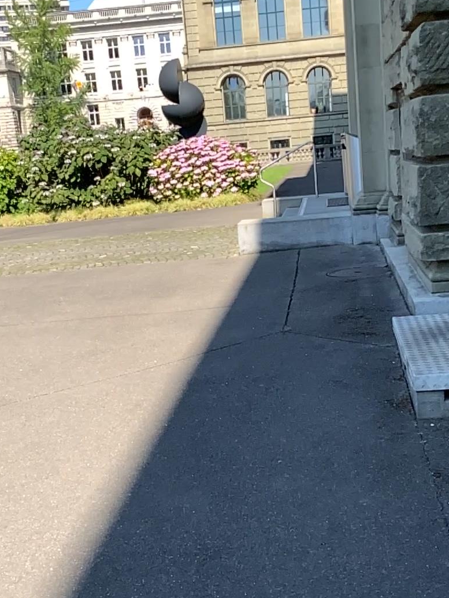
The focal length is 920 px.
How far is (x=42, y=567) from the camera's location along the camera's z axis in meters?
3.40

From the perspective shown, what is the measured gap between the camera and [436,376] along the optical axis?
477 centimetres

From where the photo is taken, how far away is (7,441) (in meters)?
4.87

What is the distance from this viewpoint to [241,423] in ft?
15.7

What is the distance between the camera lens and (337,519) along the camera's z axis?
3.58m

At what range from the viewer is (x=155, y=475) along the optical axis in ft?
13.9

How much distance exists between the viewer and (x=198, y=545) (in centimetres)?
348

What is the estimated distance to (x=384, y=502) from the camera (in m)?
3.69
